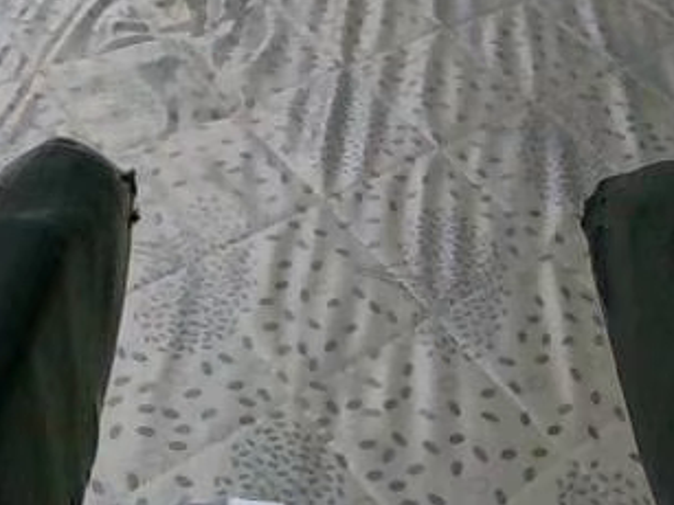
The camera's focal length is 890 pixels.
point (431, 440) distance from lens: 468 millimetres
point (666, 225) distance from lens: 87 millimetres
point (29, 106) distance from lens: 568 millimetres
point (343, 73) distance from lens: 633 millimetres
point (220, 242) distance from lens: 523 millimetres
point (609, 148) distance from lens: 626 millimetres
